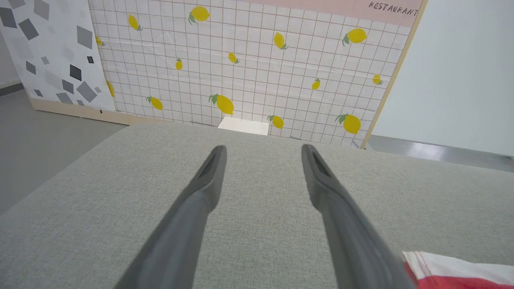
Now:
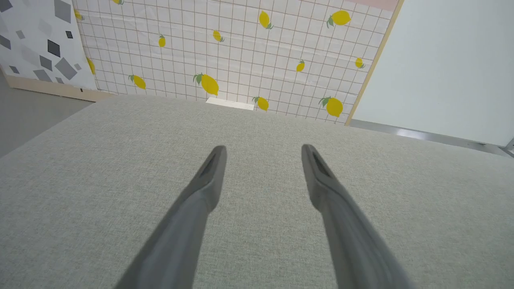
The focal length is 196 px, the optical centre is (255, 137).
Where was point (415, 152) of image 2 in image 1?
[450, 182]
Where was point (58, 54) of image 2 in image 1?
[79, 78]
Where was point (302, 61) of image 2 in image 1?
[317, 79]
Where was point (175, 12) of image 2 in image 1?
[191, 37]
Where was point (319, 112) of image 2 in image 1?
[335, 129]
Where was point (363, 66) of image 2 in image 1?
[381, 82]
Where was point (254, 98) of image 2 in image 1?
[269, 117]
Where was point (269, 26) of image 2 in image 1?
[284, 47]
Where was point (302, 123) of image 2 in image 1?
[326, 151]
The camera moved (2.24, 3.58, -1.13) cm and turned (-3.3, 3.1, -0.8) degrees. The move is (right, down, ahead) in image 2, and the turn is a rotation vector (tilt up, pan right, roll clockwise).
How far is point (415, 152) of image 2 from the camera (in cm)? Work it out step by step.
In image 1: (450, 182)
Lens distortion: too large to triangulate
Depth by eye: about 36.2 cm
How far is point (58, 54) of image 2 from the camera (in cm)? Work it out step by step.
In image 1: (79, 78)
Lens distortion: too large to triangulate
Depth by eye: about 85.7 cm
